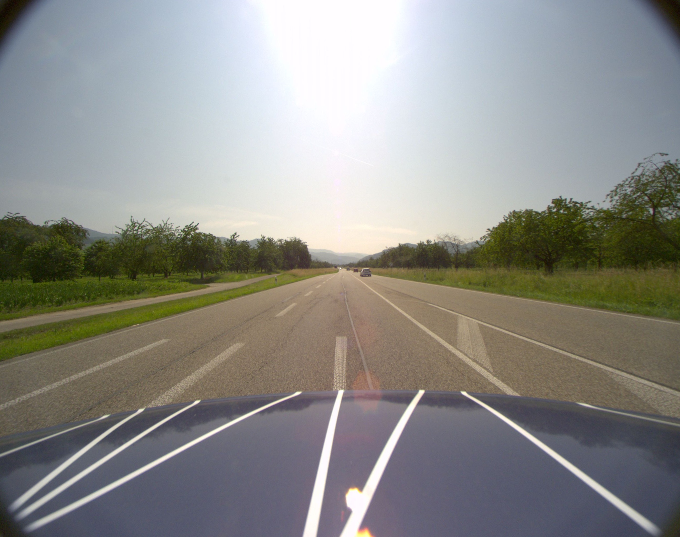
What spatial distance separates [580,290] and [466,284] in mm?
8067

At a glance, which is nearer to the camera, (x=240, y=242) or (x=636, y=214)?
(x=636, y=214)

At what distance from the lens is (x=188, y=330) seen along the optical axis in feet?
22.4

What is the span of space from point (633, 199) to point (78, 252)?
59.9 meters

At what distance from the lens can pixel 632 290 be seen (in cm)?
936

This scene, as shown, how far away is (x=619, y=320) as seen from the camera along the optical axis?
661 cm

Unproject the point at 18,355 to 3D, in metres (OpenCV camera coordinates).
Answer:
(-6.65, 1.73, 4.92)

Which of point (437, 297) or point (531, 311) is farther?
point (437, 297)

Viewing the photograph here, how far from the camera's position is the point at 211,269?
3287 cm

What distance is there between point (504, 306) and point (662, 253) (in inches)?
1190

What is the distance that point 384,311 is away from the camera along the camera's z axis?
9.16 meters

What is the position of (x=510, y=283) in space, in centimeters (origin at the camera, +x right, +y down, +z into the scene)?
(1096, 82, 1546)

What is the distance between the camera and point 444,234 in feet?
205

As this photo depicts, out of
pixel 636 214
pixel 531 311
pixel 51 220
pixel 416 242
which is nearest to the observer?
pixel 531 311

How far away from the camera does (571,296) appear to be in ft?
36.3

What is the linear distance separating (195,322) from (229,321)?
3.86 ft

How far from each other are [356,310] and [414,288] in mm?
9448

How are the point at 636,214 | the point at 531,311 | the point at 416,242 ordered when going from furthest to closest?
the point at 416,242, the point at 636,214, the point at 531,311

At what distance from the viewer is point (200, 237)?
111 ft

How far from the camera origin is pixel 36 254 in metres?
29.8

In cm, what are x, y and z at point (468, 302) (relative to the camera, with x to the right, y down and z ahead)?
(558, 138, 1044)

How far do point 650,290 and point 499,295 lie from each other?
4.87 m

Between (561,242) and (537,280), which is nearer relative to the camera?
(537,280)
